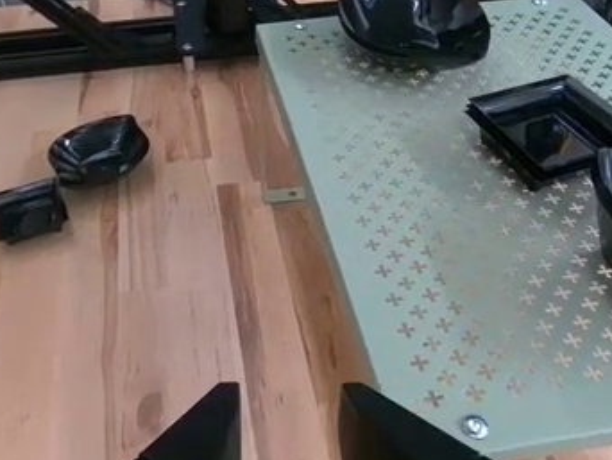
(1) So is the black plate @ 546,122 left of the fingers, or right of them?
Solution: right
(2) To point directly at the black plate @ 546,122, which way does the arm need to shift in the wrist camera view, upward or downward?
Solution: up
(3) Depth estimate for the black plate @ 546,122, please.
Solution: around 11.5 in
